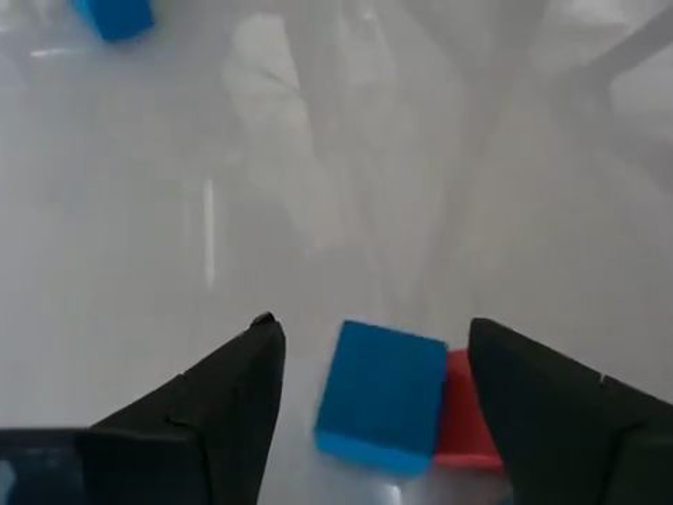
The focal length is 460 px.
Taking the bright blue block located at x=375, y=393 as the closer one, how much farther is the spot at pixel x=111, y=327? Use millimeters. Use a full sentence.

Relative to the camera, the spot at pixel x=111, y=327 is deeper than the bright blue block located at x=375, y=393 by 40 mm.

What's the depth to the spot at pixel x=450, y=428? Use millimeters. Use a full sentence.

From the viewpoint of this photo, the spot at pixel x=450, y=428 is 121 mm away.

Can you measure the bright blue block located at x=375, y=393 to the red block located at x=467, y=429? Use millimeters. Use a full sentence.

The straight-line distance between the bright blue block located at x=375, y=393 and the red block located at x=467, y=429 is 28 mm.

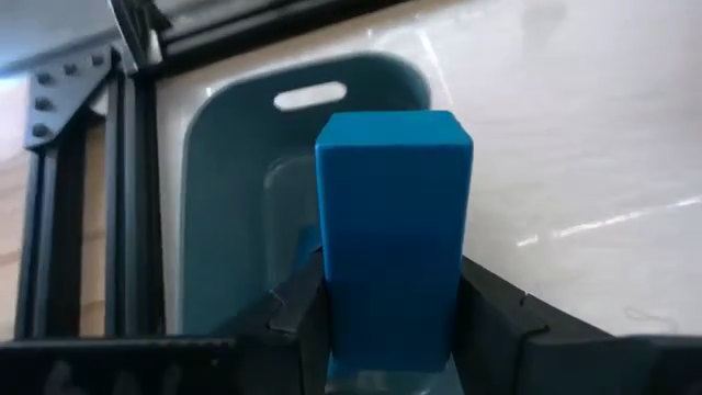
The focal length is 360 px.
Taking the bright blue block located at x=396, y=219 as the closer one, how much farther is the spot at pixel x=167, y=316? Use millimeters. Use a full sentence.

Relative to the camera, the spot at pixel x=167, y=316 is deeper than the bright blue block located at x=396, y=219 by 116 mm.

What's the depth to the grey bin located at x=219, y=175? Use millimeters. Use a full sentence.

From the viewpoint of this photo, the grey bin located at x=219, y=175 is 157 mm away.

Can you measure the grey bin located at x=219, y=175 to the bright blue block located at x=396, y=219? Use millimeters. Use a full sentence.

The straight-line distance between the grey bin located at x=219, y=175 and the bright blue block located at x=396, y=219 is 110 mm.

